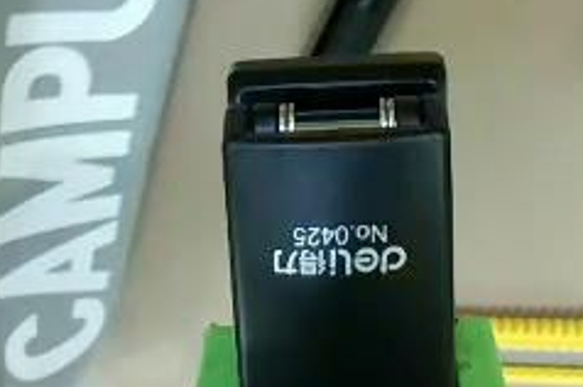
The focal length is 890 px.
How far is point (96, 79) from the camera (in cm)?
21.5
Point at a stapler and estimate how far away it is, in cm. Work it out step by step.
Location: (339, 339)
Opposite edges: (240, 381), (455, 372)
Apparent size = sqrt((455 - 240)**2 + (381 - 372)**2) = 215 px
Physical size ~ 2.9 cm
Distance from the camera = focal length * physical size / apparent size = 890 * 2.9 / 215 = 12.0 cm
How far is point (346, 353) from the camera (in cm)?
11.7
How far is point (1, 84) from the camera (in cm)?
19.8
